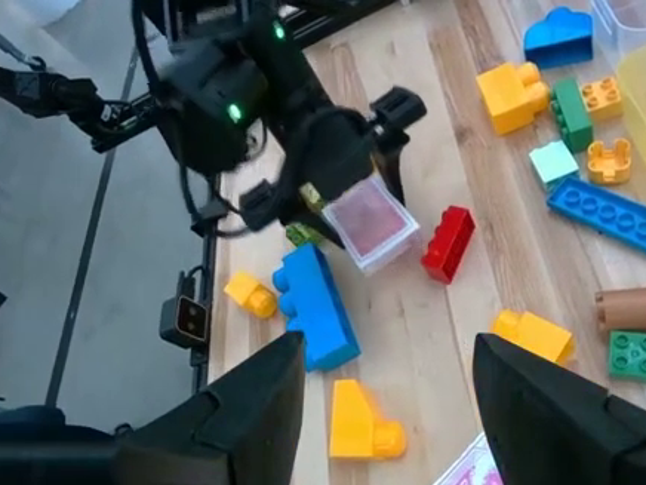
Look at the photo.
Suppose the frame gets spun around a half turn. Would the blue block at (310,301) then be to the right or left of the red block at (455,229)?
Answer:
right
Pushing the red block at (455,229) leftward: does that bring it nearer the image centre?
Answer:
yes
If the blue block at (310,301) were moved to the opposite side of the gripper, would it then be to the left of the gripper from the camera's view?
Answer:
no
